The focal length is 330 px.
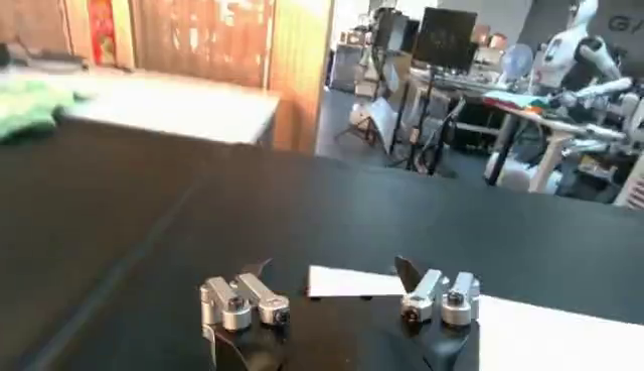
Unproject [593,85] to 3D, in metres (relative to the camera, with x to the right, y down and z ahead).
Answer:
(2.041, -0.748, 2.461)

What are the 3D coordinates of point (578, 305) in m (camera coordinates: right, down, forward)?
(0.273, 0.127, 0.348)

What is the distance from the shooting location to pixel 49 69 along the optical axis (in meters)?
0.902

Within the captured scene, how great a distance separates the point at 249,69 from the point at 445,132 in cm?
148.3

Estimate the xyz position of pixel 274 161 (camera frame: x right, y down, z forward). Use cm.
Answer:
(-7.8, -4.1, 56.9)

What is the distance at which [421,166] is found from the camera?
268.1 cm

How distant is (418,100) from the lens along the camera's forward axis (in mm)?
3426

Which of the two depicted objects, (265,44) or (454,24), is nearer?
(265,44)

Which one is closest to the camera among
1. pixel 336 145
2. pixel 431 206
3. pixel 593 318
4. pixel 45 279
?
pixel 45 279

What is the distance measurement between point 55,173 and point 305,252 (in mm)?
344

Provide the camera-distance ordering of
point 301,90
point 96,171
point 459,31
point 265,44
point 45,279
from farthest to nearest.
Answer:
1. point 459,31
2. point 265,44
3. point 301,90
4. point 96,171
5. point 45,279

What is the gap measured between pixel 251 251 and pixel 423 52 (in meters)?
2.214

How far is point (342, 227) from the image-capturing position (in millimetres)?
420

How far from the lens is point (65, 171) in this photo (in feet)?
1.421

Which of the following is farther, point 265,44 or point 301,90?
point 265,44

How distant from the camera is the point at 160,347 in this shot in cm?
23.7

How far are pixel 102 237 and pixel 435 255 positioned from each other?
0.363 meters

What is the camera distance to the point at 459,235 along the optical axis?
44.6 cm

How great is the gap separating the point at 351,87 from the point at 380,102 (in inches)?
120.88

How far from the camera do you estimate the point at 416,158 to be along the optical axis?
2836 mm

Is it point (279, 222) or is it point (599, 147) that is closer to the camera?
point (279, 222)

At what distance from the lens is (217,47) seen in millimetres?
1258

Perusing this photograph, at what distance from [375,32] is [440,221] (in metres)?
3.008
